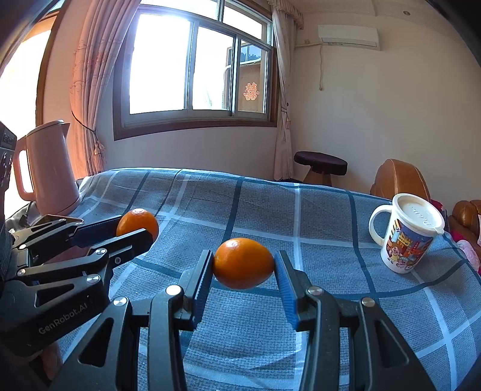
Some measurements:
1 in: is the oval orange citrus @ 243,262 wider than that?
yes
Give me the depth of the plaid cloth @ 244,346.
5.1 in
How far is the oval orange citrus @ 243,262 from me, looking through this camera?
4.2 in
